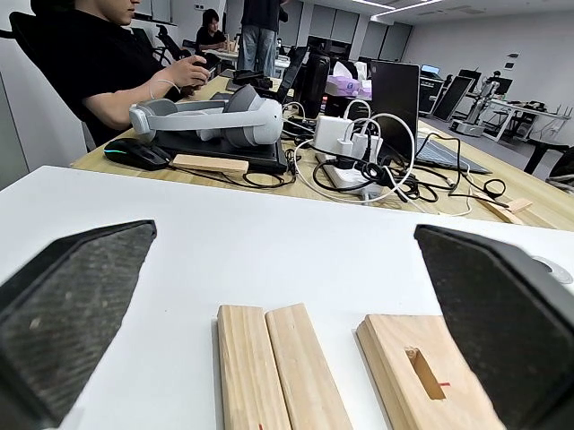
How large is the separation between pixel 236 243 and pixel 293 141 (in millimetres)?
494

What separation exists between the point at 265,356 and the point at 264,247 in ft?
0.484

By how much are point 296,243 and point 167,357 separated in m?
0.188

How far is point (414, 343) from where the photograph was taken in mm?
214

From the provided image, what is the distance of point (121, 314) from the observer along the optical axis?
73mm

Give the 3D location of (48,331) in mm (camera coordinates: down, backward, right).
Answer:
(21, -51, -45)

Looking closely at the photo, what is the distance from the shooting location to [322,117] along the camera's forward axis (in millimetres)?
564

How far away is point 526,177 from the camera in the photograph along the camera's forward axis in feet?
2.733

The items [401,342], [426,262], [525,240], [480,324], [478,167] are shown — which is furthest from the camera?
[478,167]

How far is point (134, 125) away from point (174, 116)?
7.4cm

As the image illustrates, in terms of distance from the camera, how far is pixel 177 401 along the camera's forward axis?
17.4cm

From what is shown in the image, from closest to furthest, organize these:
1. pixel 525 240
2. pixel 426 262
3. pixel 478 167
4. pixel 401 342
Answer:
1. pixel 426 262
2. pixel 401 342
3. pixel 525 240
4. pixel 478 167

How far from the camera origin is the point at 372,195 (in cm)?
50.5

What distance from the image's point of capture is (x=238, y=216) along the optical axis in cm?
36.8

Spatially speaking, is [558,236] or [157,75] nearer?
[558,236]

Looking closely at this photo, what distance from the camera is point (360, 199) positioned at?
1.635 ft

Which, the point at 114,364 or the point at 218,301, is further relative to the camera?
the point at 218,301

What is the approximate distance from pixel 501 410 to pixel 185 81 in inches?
40.44

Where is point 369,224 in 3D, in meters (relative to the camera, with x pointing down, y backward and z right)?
(0.003, -0.408, 0.128)

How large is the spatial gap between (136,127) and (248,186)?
8.80 inches

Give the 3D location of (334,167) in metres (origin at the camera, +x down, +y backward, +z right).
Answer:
(-0.110, -0.540, 0.099)

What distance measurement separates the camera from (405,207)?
0.503m

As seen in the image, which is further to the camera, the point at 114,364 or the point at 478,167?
the point at 478,167
